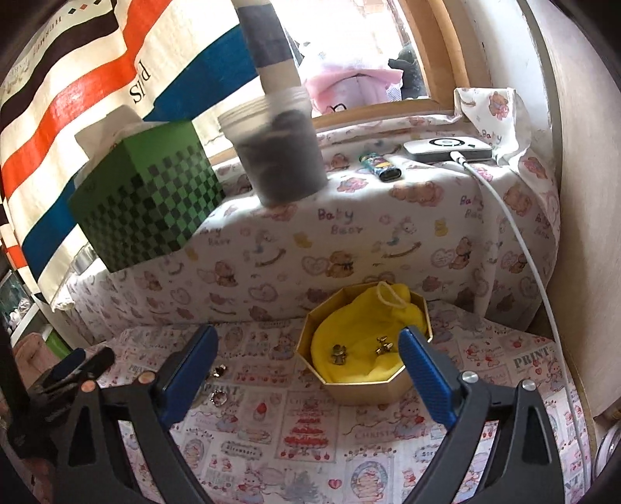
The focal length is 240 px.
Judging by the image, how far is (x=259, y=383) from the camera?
9.09 inches

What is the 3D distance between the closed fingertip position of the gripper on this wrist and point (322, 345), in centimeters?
10.3

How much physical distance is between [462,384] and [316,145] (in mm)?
223

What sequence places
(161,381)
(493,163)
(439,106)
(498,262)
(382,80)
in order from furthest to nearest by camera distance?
(382,80), (439,106), (498,262), (493,163), (161,381)

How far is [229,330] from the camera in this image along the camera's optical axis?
0.313m

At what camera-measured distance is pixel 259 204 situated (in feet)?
0.798

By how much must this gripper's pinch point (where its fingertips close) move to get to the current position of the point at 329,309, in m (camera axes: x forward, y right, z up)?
(0.126, 0.021, -0.015)

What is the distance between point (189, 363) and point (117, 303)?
435 millimetres

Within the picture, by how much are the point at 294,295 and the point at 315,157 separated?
0.154 metres

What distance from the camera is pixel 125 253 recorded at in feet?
0.779

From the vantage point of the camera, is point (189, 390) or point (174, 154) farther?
point (174, 154)

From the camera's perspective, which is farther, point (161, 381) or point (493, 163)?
point (493, 163)

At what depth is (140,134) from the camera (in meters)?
0.169

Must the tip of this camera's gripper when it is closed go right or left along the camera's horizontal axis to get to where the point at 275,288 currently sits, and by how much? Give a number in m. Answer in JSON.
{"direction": "left", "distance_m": 0.039}

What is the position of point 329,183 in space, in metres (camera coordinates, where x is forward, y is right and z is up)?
(0.233, 0.021, 0.080)

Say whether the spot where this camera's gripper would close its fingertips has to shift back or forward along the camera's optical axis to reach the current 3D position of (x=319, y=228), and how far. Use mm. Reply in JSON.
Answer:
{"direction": "forward", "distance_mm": 83}

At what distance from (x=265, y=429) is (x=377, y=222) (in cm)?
21.9

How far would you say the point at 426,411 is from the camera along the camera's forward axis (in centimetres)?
15.5

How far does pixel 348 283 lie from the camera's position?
0.256 metres

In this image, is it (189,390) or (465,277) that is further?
(465,277)

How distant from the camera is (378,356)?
0.198m

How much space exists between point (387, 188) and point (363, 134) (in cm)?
11.9

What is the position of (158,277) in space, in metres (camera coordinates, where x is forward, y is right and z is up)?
(0.288, -0.213, -0.023)

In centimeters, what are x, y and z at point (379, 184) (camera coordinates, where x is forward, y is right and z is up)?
(19.6, 6.2, 6.8)

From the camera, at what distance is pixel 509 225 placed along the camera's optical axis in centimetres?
17.8

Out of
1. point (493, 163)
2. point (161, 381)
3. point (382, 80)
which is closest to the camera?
point (161, 381)

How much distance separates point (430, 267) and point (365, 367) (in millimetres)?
121
